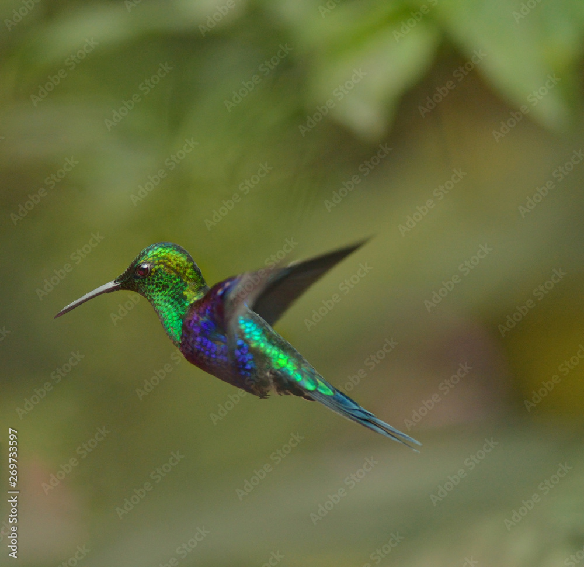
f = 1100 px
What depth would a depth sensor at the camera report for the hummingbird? ~11.5 inches
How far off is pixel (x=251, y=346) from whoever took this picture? ~11.6 inches
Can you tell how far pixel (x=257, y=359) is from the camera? ~11.5 inches
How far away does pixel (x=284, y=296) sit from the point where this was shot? ~11.9 inches
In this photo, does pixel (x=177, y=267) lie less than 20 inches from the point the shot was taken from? Yes
